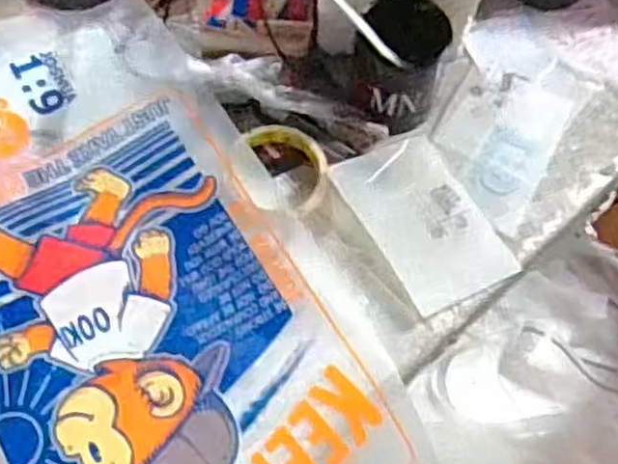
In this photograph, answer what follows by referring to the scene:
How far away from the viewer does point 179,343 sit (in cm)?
61.0

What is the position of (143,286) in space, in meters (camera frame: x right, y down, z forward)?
(-0.139, 0.046, 0.634)

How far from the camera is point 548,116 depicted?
2.379 ft

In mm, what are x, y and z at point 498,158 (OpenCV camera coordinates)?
(173, -67, 701)

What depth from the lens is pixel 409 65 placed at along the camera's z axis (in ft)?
2.23

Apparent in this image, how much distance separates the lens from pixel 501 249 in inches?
25.77

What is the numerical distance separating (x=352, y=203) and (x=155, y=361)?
0.21m

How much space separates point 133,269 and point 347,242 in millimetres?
183

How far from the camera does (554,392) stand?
3.049ft

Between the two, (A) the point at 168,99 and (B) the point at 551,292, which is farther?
(B) the point at 551,292

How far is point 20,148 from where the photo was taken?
68.7 cm

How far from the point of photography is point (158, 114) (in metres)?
0.69

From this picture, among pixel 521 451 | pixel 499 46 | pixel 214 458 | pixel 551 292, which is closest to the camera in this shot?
pixel 214 458

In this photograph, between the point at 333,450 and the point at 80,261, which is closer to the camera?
the point at 333,450

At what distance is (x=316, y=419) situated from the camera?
58.2cm

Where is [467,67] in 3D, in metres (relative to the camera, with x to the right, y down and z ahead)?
(0.154, -0.160, 0.743)

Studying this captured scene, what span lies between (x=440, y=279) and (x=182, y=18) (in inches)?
14.31

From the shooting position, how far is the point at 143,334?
0.61m

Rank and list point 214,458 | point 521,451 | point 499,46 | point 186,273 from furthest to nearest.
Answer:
point 521,451, point 499,46, point 186,273, point 214,458

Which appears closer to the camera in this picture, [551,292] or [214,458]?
[214,458]

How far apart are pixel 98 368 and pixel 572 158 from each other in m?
0.45

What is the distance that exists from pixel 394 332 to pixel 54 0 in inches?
18.64

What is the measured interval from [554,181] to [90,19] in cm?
47.3
